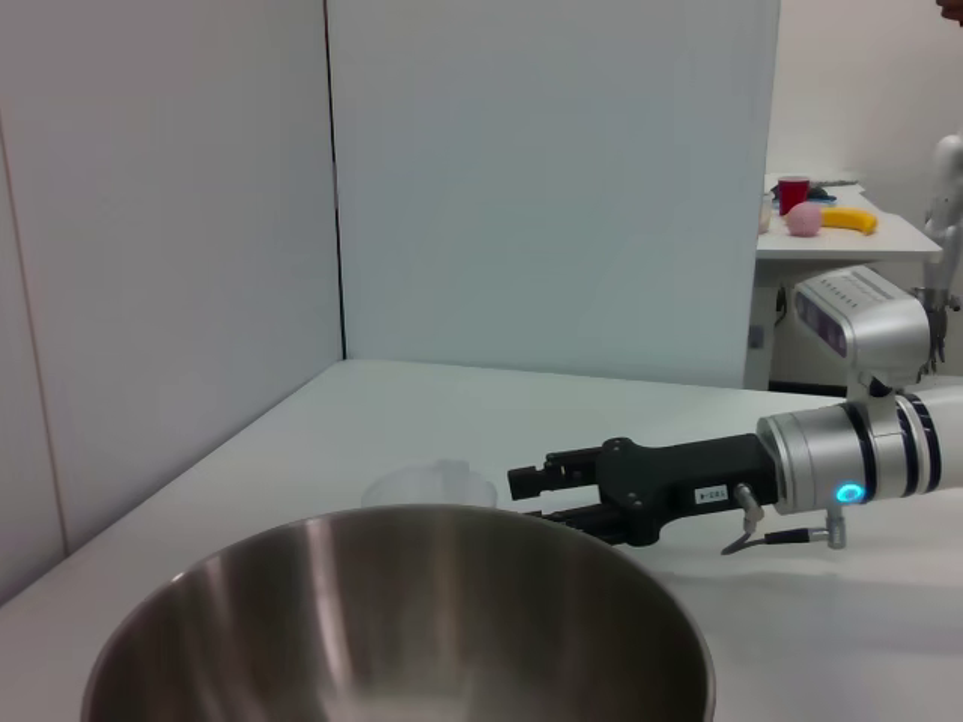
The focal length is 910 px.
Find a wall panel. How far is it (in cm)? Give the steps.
Pixel: (543, 182)
Endpoints: (339, 194), (760, 194)
Apparent span = 760 − 339 = 421 px
Real span ≈ 38.8 cm
Distance from the camera = focal length × real span ÷ apparent span = 910 × 38.8 ÷ 421 = 83.9 cm
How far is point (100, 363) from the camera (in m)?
0.590
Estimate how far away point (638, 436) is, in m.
0.740
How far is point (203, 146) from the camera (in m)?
0.673
